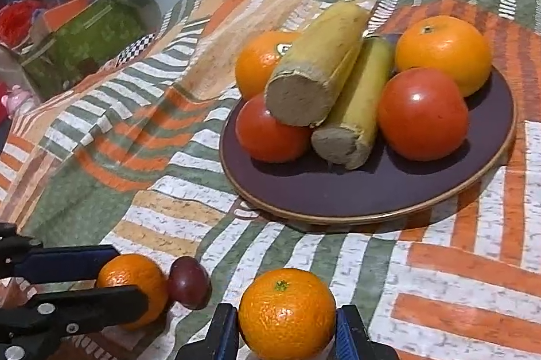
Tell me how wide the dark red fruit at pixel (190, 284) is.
0.8 in

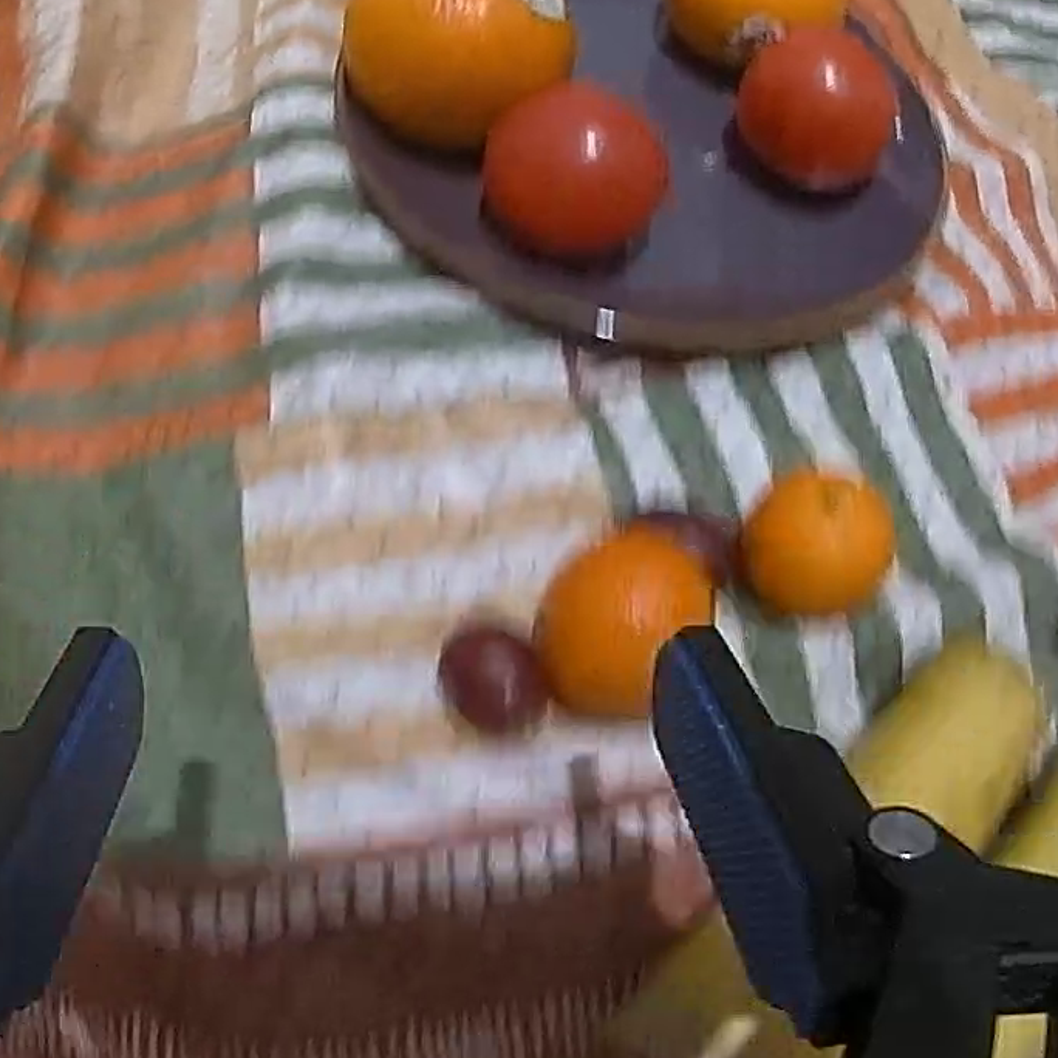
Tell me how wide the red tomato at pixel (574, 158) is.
1.8 in

